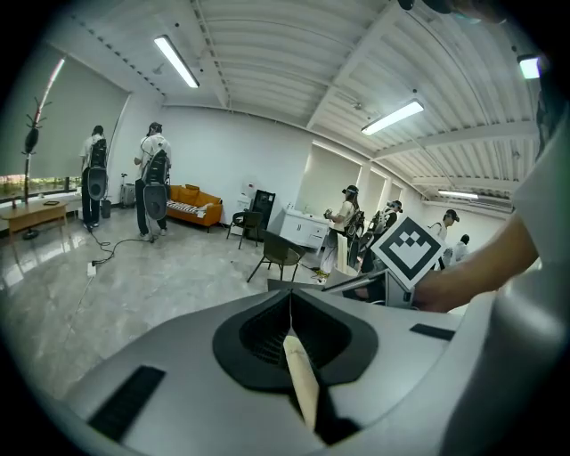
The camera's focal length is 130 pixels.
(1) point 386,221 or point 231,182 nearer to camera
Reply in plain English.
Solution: Measured from the camera, the closer of point 386,221 and point 231,182 is point 386,221.
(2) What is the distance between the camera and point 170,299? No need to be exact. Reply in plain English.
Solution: The depth of point 170,299 is 0.8 m.
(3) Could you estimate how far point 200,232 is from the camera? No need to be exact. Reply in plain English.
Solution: The range from the camera to point 200,232 is 2.3 m.
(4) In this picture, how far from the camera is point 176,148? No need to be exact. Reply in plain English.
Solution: Point 176,148 has a depth from the camera of 2.4 m.
